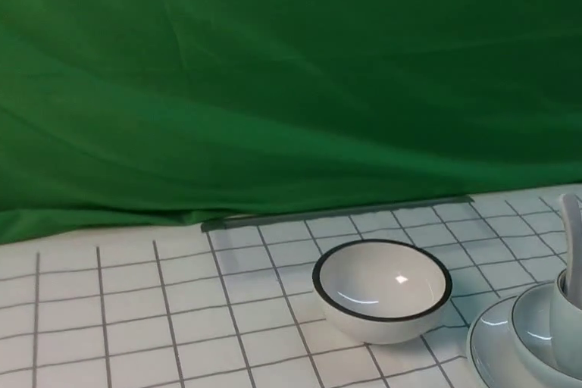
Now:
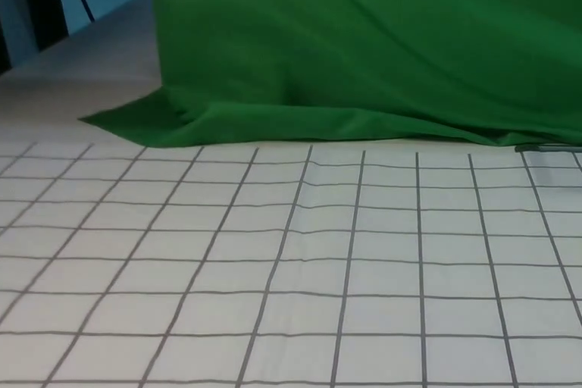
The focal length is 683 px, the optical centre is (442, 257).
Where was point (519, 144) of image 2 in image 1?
[205, 221]
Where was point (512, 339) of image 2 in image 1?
out of view
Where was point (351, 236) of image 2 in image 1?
[32, 374]
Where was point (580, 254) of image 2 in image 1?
[265, 350]
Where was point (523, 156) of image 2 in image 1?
[209, 237]
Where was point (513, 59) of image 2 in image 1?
[185, 146]
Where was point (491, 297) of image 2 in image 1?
out of view
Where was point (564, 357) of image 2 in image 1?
out of view
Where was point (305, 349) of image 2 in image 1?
out of view
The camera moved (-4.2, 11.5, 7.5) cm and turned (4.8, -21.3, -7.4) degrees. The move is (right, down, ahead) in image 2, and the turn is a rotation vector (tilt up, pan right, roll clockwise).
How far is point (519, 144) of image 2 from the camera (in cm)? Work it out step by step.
In image 1: (205, 221)
Lens distortion: small
Without the rotation = (205, 221) rotated by (-4.8, 21.3, 7.4) degrees = (470, 267)
Shift in y = 267 - 144 = 123 px
Pixels from centre = 267 - 257 = 10 px
Depth = (focal length * move down - pixels from centre * move ahead) / shift = (683 * 11.5 - 10 * 7.5) / 123 = (7854.5 - 75) / 123 = 7779.5 / 123 = 63.2 cm
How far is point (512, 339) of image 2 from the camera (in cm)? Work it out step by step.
In image 1: out of view, so can't triangulate
Depth by eye: about 38.6 cm
